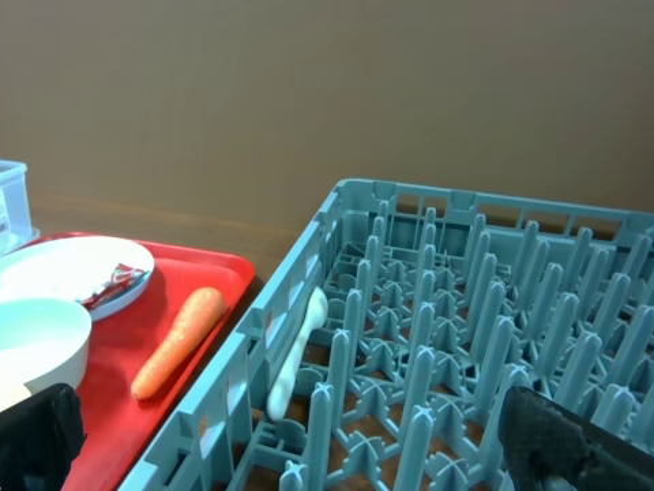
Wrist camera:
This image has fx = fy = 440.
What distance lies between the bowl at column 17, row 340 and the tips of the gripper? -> Approximately 0.369 metres.
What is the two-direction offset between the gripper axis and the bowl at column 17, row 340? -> Left: 0.235 metres / down: 0.160 metres.
